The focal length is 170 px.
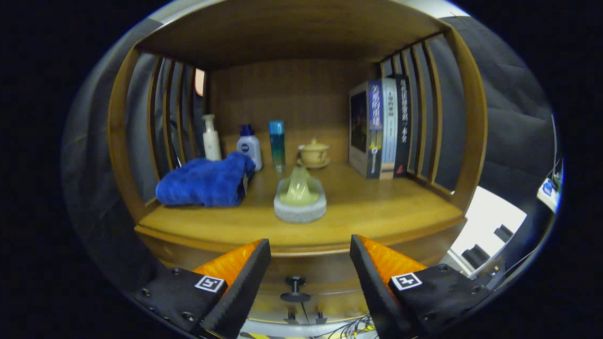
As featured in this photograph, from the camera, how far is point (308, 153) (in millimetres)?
444

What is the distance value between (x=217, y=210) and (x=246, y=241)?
0.11 m

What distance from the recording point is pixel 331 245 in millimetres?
177

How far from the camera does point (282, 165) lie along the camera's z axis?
0.47 meters

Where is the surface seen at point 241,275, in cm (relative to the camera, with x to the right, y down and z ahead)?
(-3.7, 7.3, 8.1)

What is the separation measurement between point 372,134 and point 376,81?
0.14 metres

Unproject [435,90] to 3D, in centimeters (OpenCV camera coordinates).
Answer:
(25.0, -17.5, 21.9)

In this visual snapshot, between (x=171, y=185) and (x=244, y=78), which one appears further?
(x=244, y=78)

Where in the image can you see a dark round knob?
(295, 287)

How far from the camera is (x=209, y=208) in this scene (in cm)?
26.2

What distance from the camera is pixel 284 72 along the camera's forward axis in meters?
0.45

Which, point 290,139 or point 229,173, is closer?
point 229,173

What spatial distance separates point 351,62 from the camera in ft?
1.42

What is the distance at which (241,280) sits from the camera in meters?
0.07

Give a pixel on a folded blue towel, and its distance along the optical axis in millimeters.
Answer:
(206, 181), 250 millimeters

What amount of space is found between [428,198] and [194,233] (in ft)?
1.29

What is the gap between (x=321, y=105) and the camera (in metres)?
0.48

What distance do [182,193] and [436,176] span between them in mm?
501

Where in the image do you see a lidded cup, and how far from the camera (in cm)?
[314, 153], 44.1 cm

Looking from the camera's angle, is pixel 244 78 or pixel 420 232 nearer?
pixel 420 232
